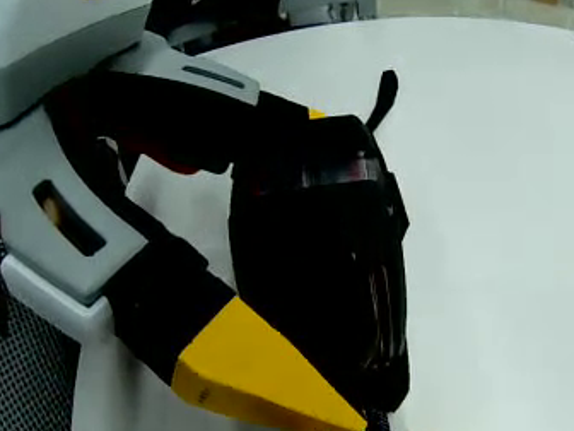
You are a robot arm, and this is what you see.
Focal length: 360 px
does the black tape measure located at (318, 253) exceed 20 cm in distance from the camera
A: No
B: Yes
A
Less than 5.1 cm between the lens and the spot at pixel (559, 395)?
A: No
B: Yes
A
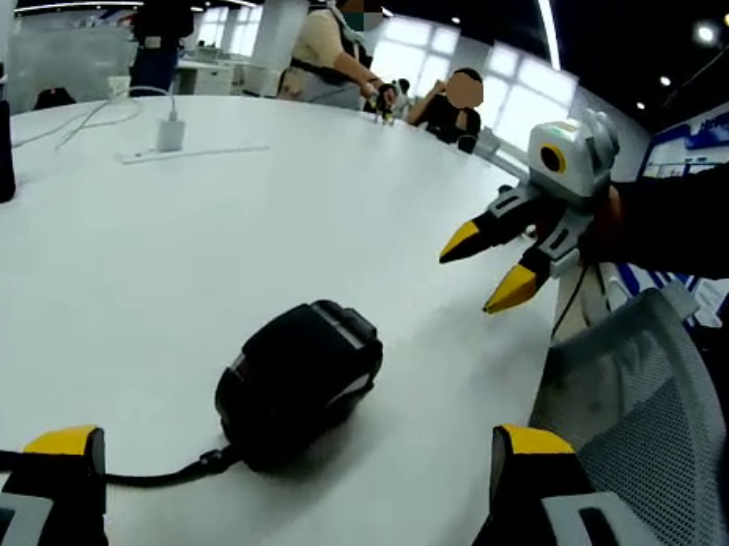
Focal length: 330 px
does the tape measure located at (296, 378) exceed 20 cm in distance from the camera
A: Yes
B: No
B
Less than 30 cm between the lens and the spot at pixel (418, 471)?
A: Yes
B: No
A
